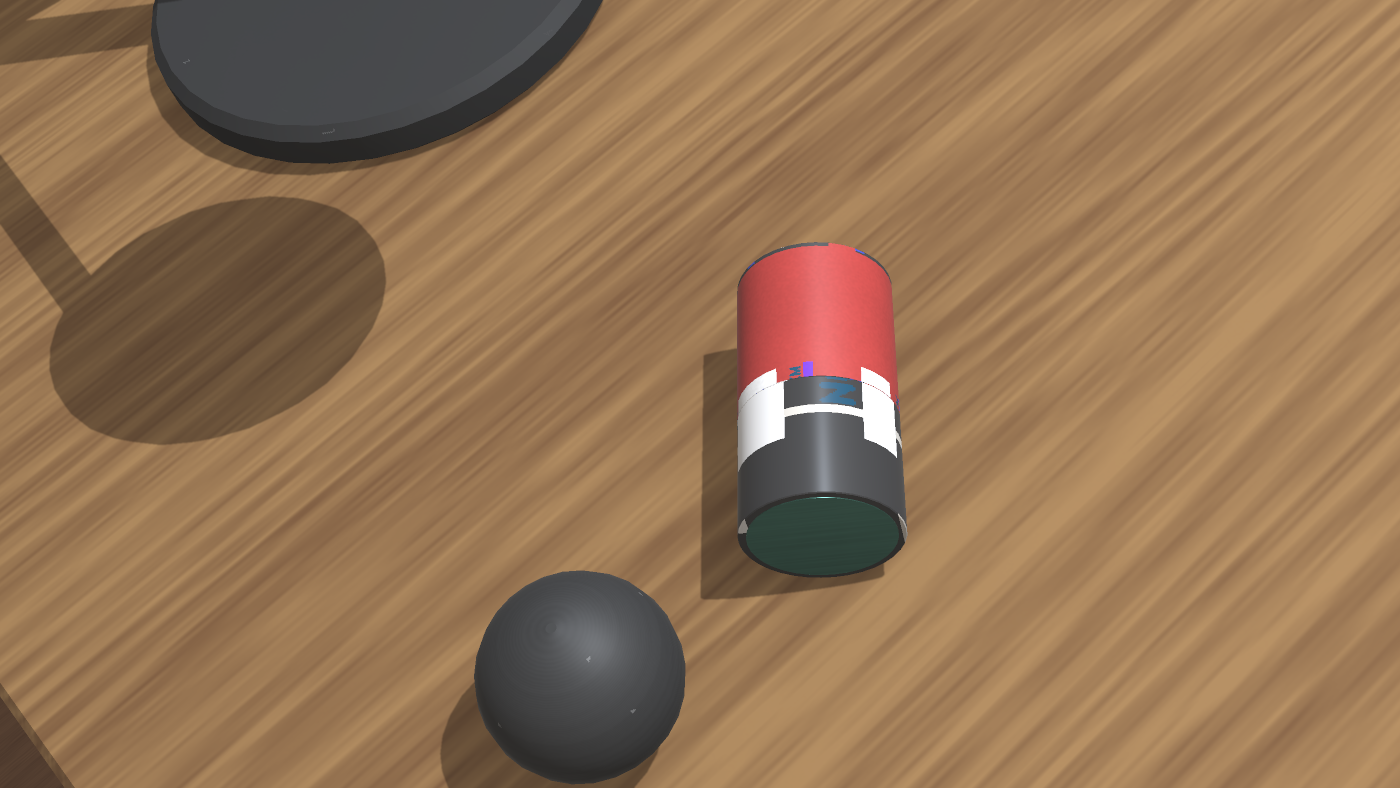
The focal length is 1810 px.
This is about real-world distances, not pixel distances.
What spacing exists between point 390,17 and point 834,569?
20.2cm

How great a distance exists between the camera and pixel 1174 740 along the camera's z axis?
0.331 m

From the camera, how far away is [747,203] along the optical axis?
1.399ft

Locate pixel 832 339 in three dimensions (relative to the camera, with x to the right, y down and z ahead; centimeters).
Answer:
(2.6, -1.1, 35.9)

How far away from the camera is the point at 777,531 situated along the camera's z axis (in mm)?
350

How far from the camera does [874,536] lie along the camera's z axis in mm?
351

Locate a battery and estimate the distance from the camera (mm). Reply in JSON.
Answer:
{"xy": [818, 413], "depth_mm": 349}

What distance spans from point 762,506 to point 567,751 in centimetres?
5.8

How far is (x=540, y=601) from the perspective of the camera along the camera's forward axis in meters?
0.331

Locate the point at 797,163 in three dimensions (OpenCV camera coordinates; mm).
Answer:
(23, -55, 430)

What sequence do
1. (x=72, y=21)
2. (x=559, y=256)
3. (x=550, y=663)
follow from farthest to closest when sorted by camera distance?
(x=72, y=21) > (x=559, y=256) > (x=550, y=663)

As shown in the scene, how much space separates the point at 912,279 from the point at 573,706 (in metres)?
0.134

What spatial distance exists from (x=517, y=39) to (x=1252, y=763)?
24.9 cm

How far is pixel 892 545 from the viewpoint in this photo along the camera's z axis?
0.354m

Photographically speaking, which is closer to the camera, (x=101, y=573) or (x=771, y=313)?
(x=771, y=313)

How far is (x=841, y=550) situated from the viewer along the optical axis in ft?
1.167

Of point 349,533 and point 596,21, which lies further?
point 596,21

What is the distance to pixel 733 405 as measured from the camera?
395 mm
